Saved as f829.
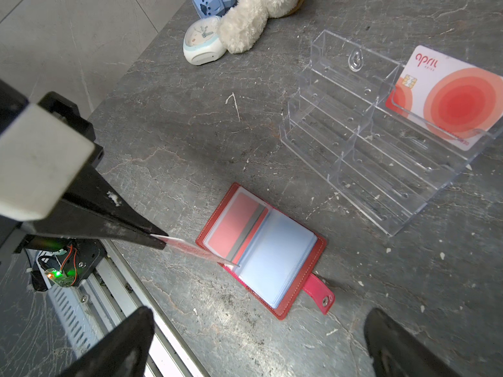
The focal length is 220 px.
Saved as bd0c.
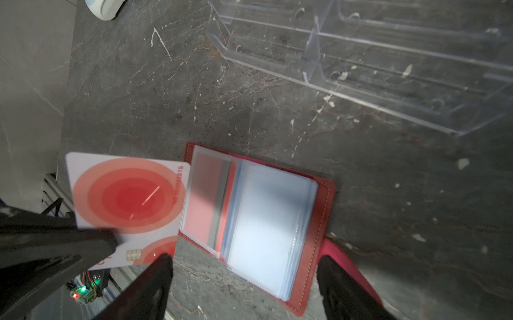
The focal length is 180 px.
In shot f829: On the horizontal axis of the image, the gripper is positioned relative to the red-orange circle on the left.
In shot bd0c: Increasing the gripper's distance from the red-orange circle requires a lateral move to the right.
